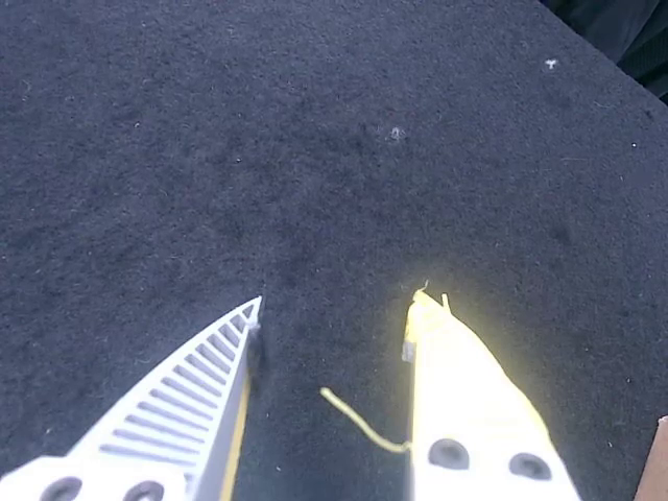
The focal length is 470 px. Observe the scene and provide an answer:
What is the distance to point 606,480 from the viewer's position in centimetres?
19.3

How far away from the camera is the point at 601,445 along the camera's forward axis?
0.656ft

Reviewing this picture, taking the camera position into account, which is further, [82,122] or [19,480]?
[82,122]

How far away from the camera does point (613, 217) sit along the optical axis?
0.880 feet

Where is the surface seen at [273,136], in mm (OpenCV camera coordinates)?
(-22, -51, 224)

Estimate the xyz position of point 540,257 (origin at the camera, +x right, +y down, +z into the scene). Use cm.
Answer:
(10.9, 0.6, 23.8)

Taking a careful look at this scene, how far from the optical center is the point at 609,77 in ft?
1.10

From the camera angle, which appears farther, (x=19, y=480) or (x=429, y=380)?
(x=429, y=380)

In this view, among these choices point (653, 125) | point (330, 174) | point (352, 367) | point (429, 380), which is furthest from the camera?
point (653, 125)

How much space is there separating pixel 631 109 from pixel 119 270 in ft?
1.12

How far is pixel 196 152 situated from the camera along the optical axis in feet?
0.68

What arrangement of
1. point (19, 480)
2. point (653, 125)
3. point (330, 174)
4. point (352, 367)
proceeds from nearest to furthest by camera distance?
1. point (19, 480)
2. point (352, 367)
3. point (330, 174)
4. point (653, 125)

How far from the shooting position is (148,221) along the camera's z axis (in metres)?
0.19

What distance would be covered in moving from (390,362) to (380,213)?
0.07 metres

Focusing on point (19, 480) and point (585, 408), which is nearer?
point (19, 480)

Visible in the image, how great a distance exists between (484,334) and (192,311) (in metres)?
0.12

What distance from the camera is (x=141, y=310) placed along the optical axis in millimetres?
170

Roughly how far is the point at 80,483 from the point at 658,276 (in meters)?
0.29

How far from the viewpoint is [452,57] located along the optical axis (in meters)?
0.29

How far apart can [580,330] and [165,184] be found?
0.654ft

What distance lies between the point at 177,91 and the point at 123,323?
0.365ft

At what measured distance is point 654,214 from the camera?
0.28 meters

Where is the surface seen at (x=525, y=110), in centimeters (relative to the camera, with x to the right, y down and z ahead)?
(12.4, -8.2, 29.0)
